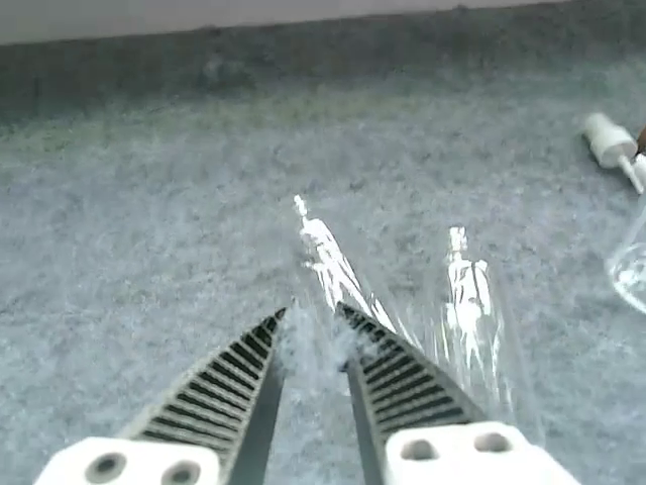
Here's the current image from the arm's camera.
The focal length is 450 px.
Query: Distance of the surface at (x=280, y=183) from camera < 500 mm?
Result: yes
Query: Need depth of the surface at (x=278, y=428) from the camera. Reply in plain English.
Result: The depth is 208 mm.
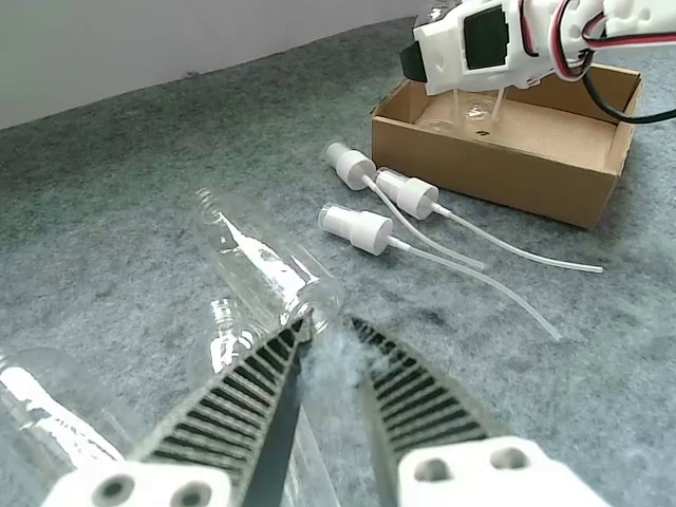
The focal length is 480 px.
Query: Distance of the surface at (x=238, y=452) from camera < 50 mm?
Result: no
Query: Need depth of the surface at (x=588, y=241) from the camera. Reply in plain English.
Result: The depth is 289 mm.
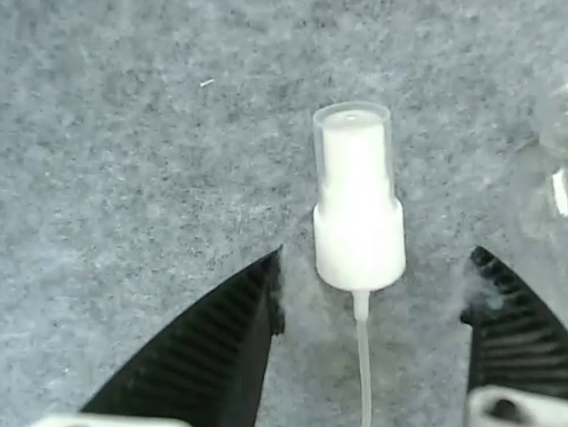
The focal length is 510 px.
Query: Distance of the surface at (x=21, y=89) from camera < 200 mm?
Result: yes
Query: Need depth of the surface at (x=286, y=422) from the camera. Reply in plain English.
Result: The depth is 184 mm.
